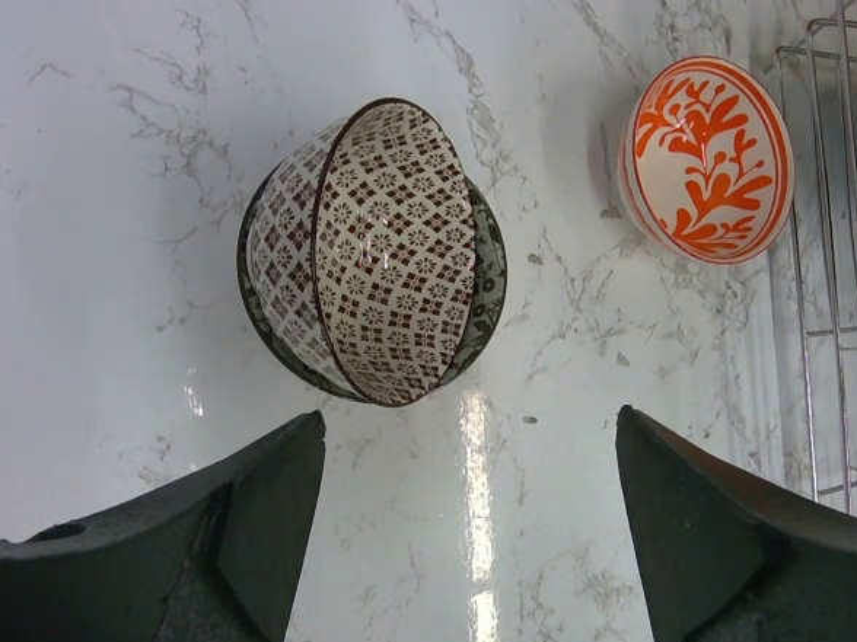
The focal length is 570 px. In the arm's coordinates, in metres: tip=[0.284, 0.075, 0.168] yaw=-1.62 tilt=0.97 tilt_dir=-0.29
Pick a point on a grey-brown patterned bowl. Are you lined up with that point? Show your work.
Grey-brown patterned bowl: at (372, 268)
Where the gripper would land, going straight down: (403, 408)
Error right in the picture ≈ -0.006 m
Error up in the picture ≈ 0.065 m
Picture right, in the arm's axes = (cos(yaw), sin(yaw)) = (cos(-1.62), sin(-1.62)) = (-0.049, -0.999)
Picture up, in the arm's axes = (-sin(yaw), cos(yaw)) = (0.999, -0.049)
Move = error right * picture right + error up * picture up = -0.006 * (-0.049, -0.999) + 0.065 * (0.999, -0.049) = (0.065, 0.003) m
Goal = tip + move = (0.284, 0.075) + (0.065, 0.003) = (0.349, 0.078) m
Distance to move = sqrt(0.065^2 + 0.003^2) = 0.065 m
Lined up (within 0.02 m)? 0.065 >= 0.02, so no
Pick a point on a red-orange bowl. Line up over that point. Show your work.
Red-orange bowl: at (707, 159)
Where the gripper would land, going straight down: (403, 408)
Error right in the picture ≈ 0.207 m
Error up in the picture ≈ 0.149 m
Picture right, in the arm's axes = (cos(yaw), sin(yaw)) = (cos(-1.62), sin(-1.62)) = (-0.049, -0.999)
Picture up, in the arm's axes = (-sin(yaw), cos(yaw)) = (0.999, -0.049)
Move = error right * picture right + error up * picture up = 0.207 * (-0.049, -0.999) + 0.149 * (0.999, -0.049) = (0.139, -0.214) m
Goal = tip + move = (0.284, 0.075) + (0.139, -0.214) = (0.423, -0.139) m
Distance to move = sqrt(0.139^2 + (-0.214)^2) = 0.255 m
Lined up already (within 0.02 m)? 0.255 >= 0.02, so no
